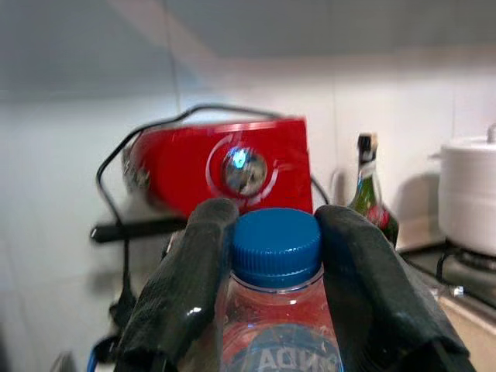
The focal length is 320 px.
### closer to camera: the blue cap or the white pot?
the blue cap

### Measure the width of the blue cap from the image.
around 0.023 meters

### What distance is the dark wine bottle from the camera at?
around 0.521 meters

